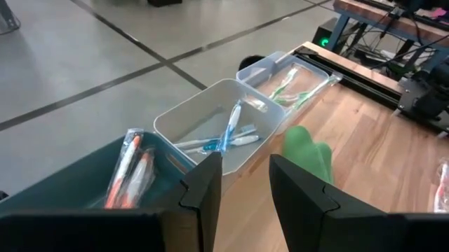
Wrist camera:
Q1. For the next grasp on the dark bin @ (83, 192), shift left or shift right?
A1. left

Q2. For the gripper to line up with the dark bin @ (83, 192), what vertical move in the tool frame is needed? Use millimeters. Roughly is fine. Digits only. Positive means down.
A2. +125

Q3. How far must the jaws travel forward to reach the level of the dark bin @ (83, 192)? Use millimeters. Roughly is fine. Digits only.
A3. 150

